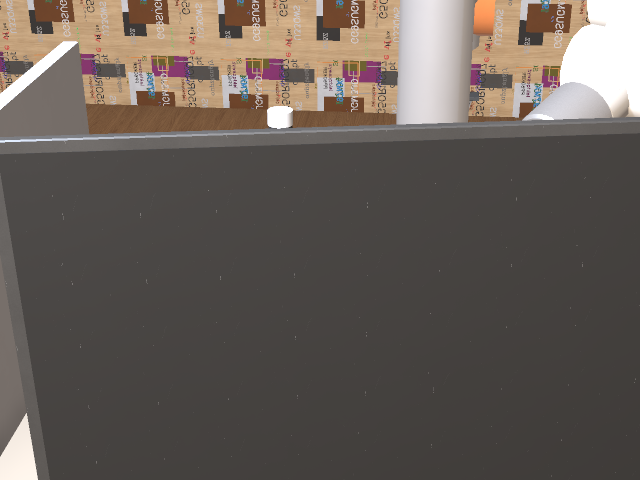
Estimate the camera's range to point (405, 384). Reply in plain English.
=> Estimated at 0.76 metres.
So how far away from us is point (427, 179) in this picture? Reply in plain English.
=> Somewhere near 0.68 metres.
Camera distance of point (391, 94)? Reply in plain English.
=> 3.89 metres or so.
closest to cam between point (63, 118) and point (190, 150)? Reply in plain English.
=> Point (190, 150) is closest.
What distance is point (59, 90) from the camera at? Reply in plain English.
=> It's about 1.24 metres away.
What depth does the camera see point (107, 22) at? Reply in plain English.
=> Point (107, 22) sits about 3.91 metres away.
